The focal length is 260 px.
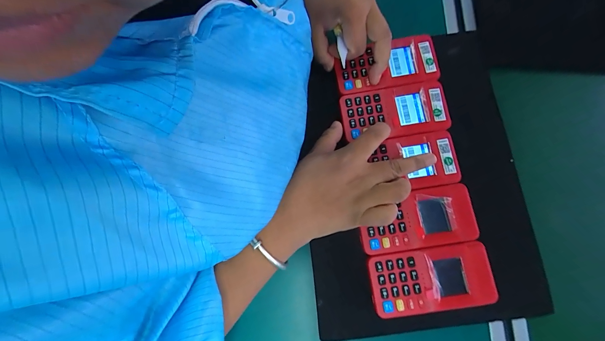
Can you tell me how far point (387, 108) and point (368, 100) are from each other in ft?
0.08

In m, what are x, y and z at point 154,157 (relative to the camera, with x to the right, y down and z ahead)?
(-0.082, -0.007, 0.147)

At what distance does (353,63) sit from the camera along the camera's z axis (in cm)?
32.4

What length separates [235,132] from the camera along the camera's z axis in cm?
20.6

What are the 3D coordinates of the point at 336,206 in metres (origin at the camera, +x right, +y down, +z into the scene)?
(0.033, 0.034, 0.256)

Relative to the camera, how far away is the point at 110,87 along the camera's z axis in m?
0.10

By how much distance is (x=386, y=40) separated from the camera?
11.14 inches

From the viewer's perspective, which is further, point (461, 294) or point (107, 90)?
point (461, 294)

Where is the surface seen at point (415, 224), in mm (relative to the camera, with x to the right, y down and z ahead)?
(120, 58, 282)

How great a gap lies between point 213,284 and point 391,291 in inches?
6.92

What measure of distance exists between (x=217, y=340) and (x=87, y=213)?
0.15 meters

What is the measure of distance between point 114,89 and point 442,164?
0.976 feet

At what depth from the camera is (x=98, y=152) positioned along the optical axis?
0.13 meters

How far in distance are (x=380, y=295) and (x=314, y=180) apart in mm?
136

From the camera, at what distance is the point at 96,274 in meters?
0.13

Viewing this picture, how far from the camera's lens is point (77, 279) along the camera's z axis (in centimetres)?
12.5

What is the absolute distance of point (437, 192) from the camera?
287 mm

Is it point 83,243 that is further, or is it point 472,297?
point 472,297

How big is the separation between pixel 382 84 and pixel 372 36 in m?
0.06

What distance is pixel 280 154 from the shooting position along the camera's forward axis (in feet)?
0.80

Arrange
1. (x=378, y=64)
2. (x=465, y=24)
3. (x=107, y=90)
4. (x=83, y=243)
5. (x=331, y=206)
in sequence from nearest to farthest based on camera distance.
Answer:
(x=107, y=90)
(x=83, y=243)
(x=331, y=206)
(x=378, y=64)
(x=465, y=24)

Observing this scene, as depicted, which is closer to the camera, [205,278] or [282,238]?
[205,278]

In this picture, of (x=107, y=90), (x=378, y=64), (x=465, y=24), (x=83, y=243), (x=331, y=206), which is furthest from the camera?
(x=465, y=24)
